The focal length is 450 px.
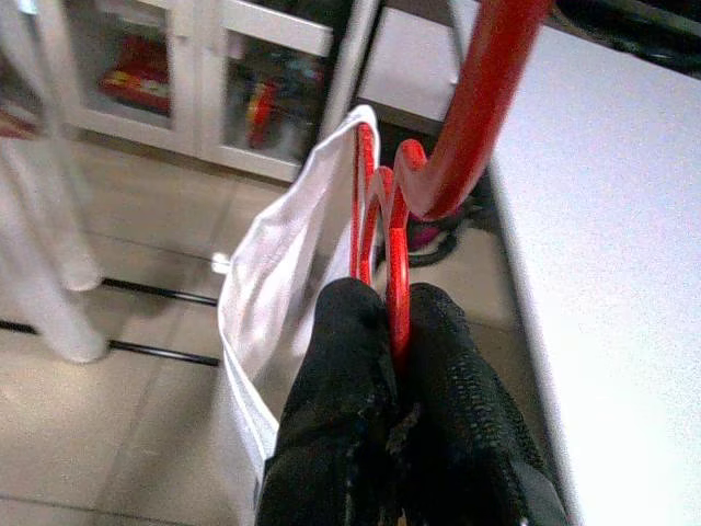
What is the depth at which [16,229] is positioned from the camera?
0.547 m

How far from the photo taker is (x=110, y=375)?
0.829m

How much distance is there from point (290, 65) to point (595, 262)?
3.013 feet

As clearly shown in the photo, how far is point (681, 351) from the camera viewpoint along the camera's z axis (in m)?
0.246

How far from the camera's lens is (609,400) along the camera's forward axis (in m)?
0.208

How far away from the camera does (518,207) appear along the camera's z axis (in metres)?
0.293

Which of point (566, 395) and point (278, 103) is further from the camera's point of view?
point (278, 103)

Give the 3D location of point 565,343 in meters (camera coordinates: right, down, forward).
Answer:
(0.112, 0.043, 0.224)

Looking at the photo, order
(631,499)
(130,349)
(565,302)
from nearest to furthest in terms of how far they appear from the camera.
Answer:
(631,499) < (565,302) < (130,349)

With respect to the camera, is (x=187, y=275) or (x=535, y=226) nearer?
(x=535, y=226)

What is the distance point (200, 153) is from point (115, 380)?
24.80 inches

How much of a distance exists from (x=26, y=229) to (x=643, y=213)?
0.667 meters

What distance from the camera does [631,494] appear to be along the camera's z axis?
179mm

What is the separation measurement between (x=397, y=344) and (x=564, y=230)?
25.7cm

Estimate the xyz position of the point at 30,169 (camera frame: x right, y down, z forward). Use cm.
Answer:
(-36.9, -10.5, 51.4)

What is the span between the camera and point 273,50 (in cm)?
100.7

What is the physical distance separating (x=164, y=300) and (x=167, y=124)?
0.502 metres

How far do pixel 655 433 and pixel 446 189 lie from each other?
212 millimetres

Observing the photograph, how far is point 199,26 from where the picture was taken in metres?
0.922

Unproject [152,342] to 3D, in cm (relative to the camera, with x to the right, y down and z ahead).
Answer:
(-38.8, 16.7, 88.0)

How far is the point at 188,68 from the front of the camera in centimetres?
98.7

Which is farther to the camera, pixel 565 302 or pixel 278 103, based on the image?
pixel 278 103

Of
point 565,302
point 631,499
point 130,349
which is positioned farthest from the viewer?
point 130,349
